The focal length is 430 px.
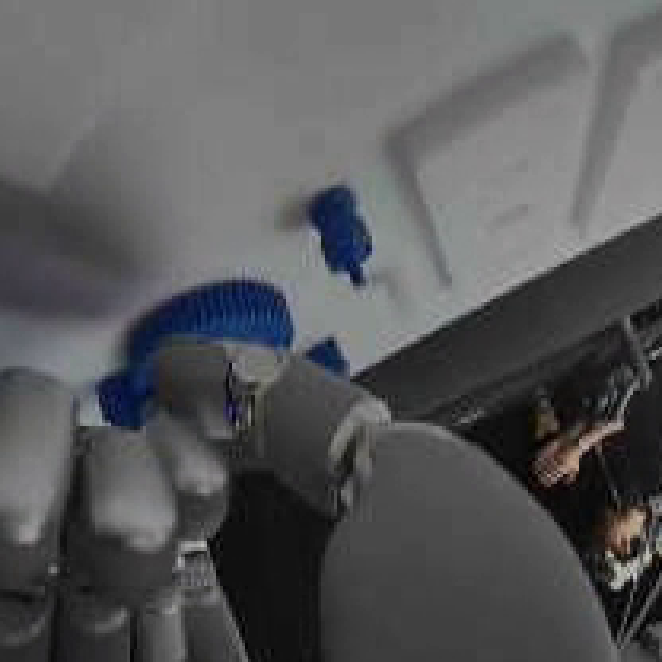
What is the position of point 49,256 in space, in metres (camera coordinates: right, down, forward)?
(-0.065, -0.017, 0.088)

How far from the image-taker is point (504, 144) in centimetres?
11.1

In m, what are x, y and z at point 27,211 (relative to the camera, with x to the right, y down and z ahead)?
(-0.061, -0.023, 0.074)

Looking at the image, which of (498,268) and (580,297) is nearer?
(498,268)

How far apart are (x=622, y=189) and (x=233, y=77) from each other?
0.578 ft

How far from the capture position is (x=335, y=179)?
113mm

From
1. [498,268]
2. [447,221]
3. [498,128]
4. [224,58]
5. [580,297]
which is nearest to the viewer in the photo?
[224,58]

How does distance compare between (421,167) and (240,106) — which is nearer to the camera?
(240,106)

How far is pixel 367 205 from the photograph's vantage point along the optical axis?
128 mm

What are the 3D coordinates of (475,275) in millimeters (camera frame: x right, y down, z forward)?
(67, -22, 197)

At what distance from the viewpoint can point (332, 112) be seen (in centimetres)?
9.3

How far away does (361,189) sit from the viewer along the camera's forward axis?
0.121 meters

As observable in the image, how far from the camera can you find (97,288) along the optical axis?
0.106 m

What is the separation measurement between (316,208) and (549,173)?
0.080 metres

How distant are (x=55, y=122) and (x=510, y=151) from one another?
0.362 ft

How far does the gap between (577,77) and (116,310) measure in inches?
5.35

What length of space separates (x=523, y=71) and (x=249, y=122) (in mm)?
66

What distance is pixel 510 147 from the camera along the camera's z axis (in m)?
0.114

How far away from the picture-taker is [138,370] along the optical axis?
134 millimetres

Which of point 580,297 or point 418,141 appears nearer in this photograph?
point 418,141

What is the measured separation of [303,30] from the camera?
0.073 meters

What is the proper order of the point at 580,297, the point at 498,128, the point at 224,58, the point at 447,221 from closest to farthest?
the point at 224,58
the point at 498,128
the point at 447,221
the point at 580,297

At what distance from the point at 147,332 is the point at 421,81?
96 millimetres
